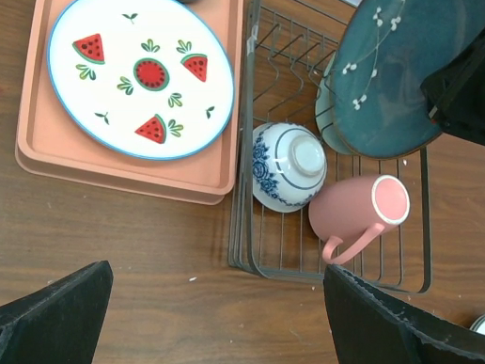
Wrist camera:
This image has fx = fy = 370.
- Which vertical edge of the frame is the closest one to the plate near (141, 71), left or right?
(A) right (B) left
- (B) left
- Starting at the middle of the photo, does the path to the pink mug head towards or away from the left border?
(A) away from (B) towards
- (A) away from
